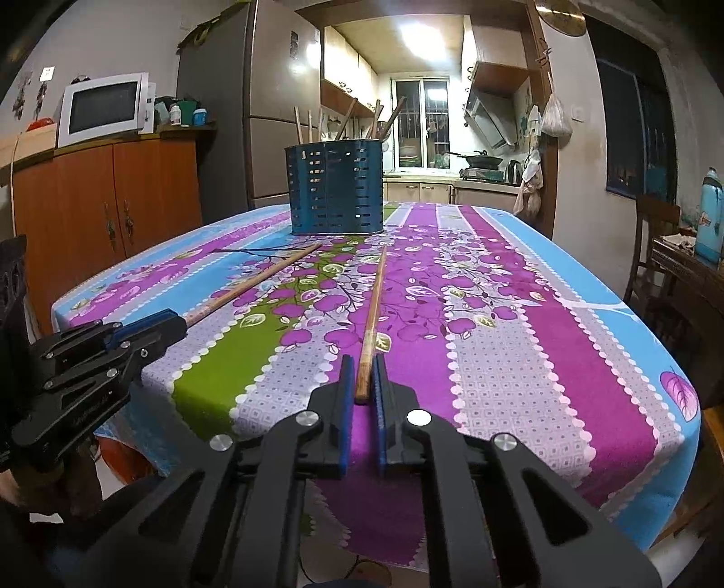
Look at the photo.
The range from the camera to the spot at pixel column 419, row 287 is 0.222 meters.
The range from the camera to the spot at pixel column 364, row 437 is 0.097 meters.
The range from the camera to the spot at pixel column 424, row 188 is 2.992 meters.
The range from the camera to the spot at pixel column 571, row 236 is 1.224 meters.
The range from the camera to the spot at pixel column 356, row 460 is 0.091 meters.
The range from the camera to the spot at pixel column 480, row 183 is 1.528 meters.
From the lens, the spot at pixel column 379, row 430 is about 0.076 meters away.
